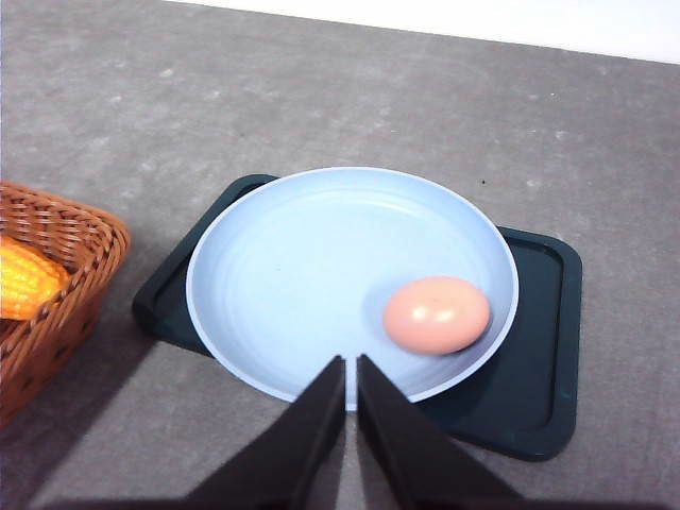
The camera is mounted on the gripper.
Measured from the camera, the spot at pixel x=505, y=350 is 28 centimeters away.
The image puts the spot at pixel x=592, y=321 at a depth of 30 centimeters.
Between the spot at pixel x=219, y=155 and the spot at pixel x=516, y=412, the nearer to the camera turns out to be the spot at pixel x=516, y=412.
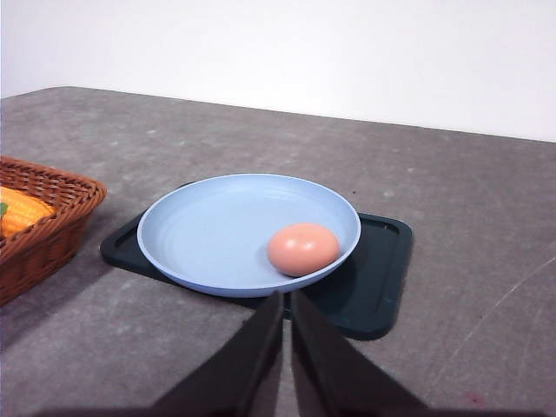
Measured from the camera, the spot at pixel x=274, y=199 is 43 centimeters away.
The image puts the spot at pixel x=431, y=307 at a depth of 31 centimeters.
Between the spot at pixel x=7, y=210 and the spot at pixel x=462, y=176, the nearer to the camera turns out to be the spot at pixel x=7, y=210.
